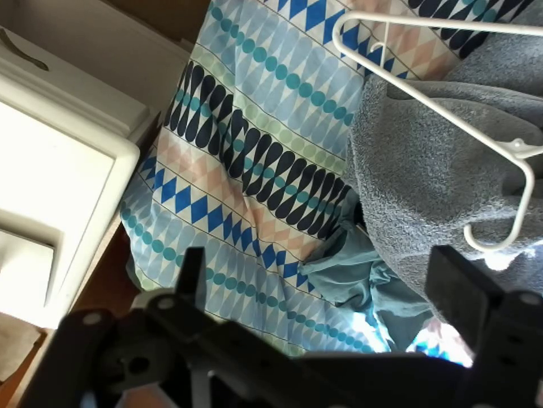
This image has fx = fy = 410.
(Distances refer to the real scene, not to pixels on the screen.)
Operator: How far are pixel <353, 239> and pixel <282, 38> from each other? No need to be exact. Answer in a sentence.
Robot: It comes to 11 inches.
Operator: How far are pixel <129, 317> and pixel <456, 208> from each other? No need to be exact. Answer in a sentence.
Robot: It comes to 18 inches.
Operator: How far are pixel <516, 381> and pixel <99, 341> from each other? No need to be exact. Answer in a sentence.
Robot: It comes to 3 inches.
